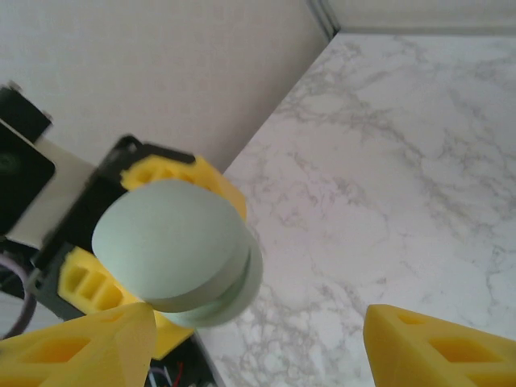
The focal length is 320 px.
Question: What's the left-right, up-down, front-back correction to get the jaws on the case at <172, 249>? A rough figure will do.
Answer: Left by 2 cm, up by 2 cm and forward by 0 cm.

